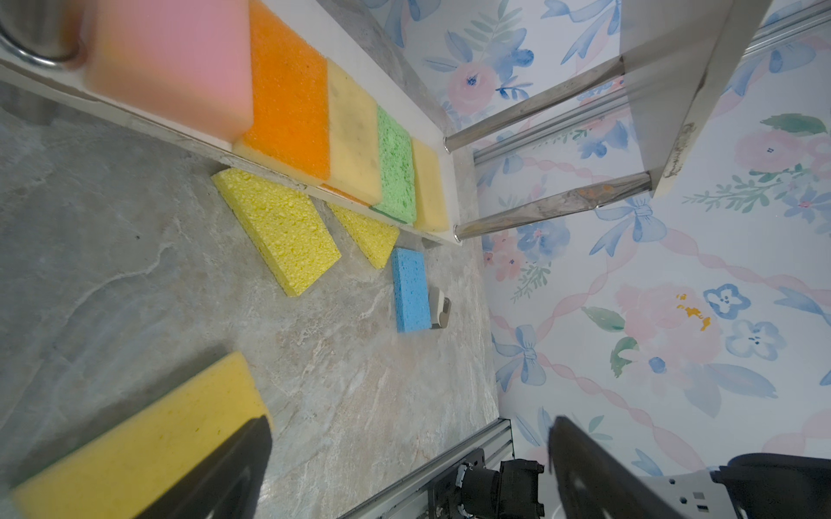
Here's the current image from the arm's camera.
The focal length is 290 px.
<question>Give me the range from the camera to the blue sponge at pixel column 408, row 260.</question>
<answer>~46.3 cm</answer>
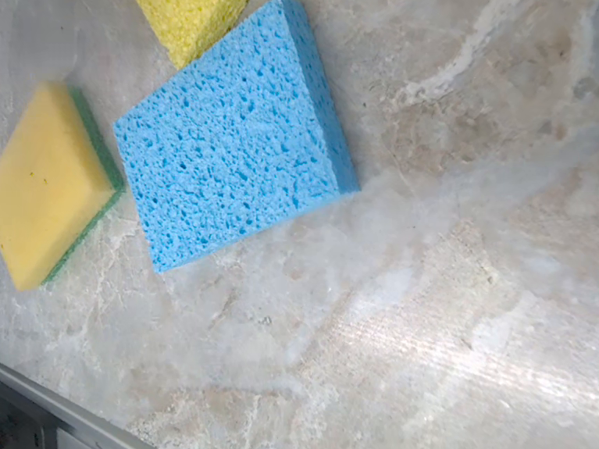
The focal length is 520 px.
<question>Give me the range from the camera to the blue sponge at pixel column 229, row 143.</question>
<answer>~23.4 cm</answer>
